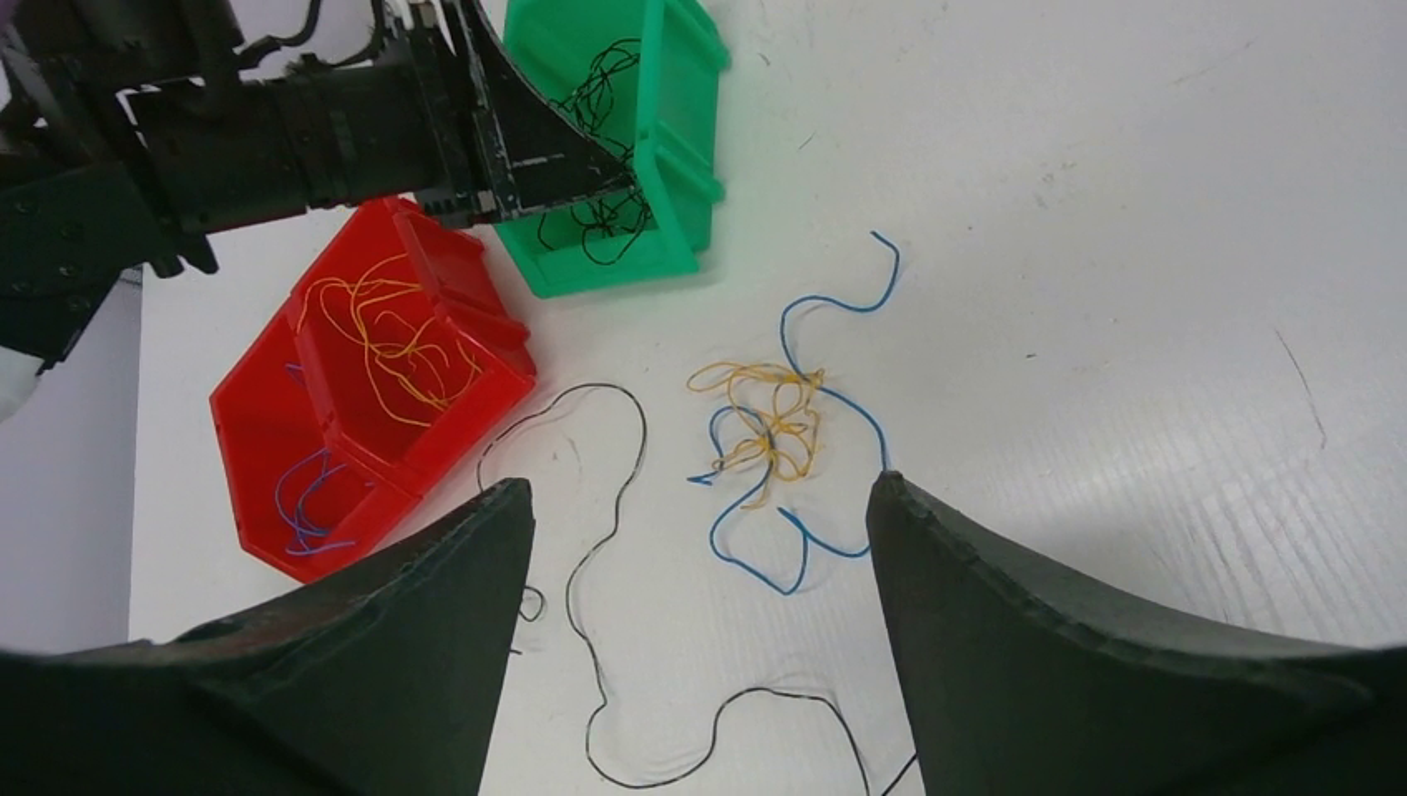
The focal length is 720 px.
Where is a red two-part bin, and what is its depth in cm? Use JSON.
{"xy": [339, 446], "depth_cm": 45.8}
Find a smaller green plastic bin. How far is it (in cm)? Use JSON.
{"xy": [559, 32], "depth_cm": 45.4}
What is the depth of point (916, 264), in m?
0.36
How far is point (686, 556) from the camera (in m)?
0.40
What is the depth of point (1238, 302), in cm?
28.7
